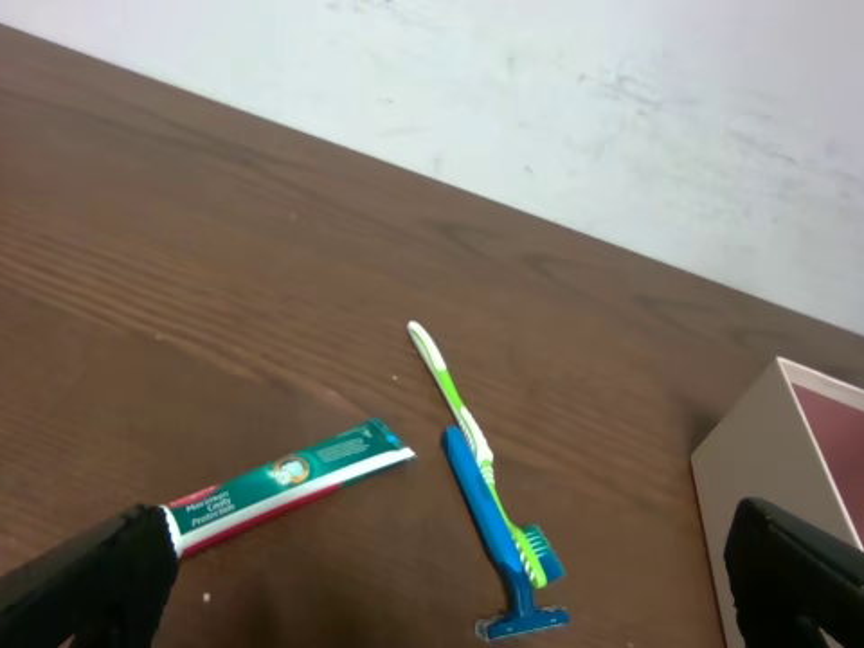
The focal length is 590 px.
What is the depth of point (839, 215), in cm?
56.1
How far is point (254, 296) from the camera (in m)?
0.38
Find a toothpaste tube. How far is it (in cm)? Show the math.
Pixel: (238, 504)
Edges: (277, 462), (296, 507)
Apparent size = sqrt((296 - 277)**2 + (507 - 462)**2) = 49 px
True size ~ 2.1 cm
Depth = focal length * true size / apparent size = 590 * 2.1 / 49 = 25.3 cm
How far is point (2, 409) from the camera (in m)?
0.26
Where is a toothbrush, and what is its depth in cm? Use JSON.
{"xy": [537, 557], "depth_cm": 27.2}
